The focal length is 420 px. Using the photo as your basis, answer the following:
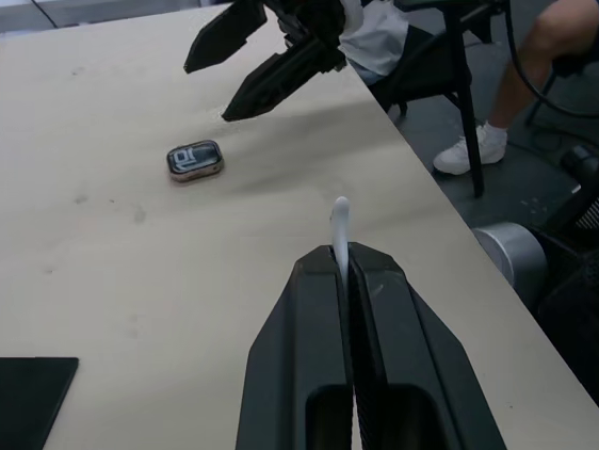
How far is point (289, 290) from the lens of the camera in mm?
75

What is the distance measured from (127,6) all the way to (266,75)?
2.294 feet

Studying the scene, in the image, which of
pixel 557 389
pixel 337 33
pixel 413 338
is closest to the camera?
pixel 413 338

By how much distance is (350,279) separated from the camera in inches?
3.24

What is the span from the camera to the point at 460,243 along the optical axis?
26.3 cm

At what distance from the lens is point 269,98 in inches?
10.96

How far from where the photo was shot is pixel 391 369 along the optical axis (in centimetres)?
6.2

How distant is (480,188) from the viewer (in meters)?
1.123

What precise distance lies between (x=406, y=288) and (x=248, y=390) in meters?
0.033

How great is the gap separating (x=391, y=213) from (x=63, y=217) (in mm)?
231

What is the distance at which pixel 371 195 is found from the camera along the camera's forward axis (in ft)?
0.974

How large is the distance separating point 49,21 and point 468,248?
90.7cm

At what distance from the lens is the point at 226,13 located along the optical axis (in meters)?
0.298

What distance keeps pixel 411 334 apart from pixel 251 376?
26 millimetres

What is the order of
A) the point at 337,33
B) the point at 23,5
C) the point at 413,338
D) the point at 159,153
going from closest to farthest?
the point at 413,338, the point at 337,33, the point at 159,153, the point at 23,5

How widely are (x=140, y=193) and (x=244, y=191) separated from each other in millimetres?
78

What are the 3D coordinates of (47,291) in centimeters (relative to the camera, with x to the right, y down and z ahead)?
(-15.1, 4.0, 25.2)

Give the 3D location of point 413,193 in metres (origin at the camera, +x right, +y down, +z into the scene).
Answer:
(0.081, -0.023, 0.298)

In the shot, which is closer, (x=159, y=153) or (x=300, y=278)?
(x=300, y=278)

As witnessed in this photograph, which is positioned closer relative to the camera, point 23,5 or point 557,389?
point 557,389

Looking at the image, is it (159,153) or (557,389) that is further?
(159,153)

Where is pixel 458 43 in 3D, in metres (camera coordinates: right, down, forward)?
(0.334, -0.381, 0.859)

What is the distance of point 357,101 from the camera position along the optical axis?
0.388 metres
